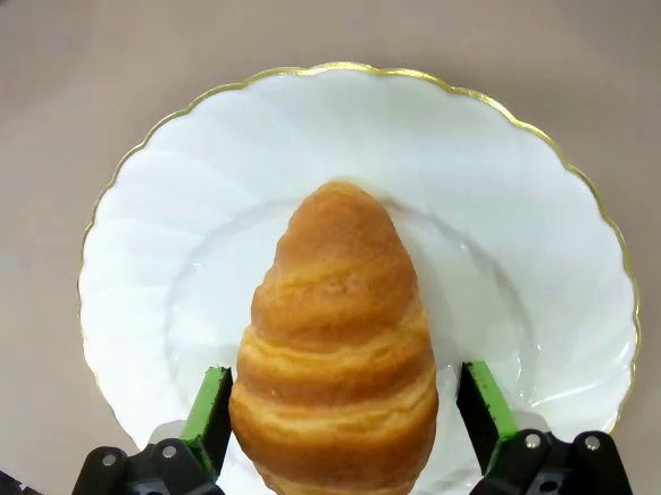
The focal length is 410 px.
> Need depth of the bread @ (337, 357) from the camera. I need it in inches.
Approx. 4 inches
> Need depth of pixel (43, 149) from the camera. I need it in inches.
Approx. 6 inches
> Need depth of pixel (147, 229) from the camera. I need it in inches.
Approx. 5 inches
> Need depth of pixel (605, 283) from the camera. I need it in inches.
Approx. 4 inches
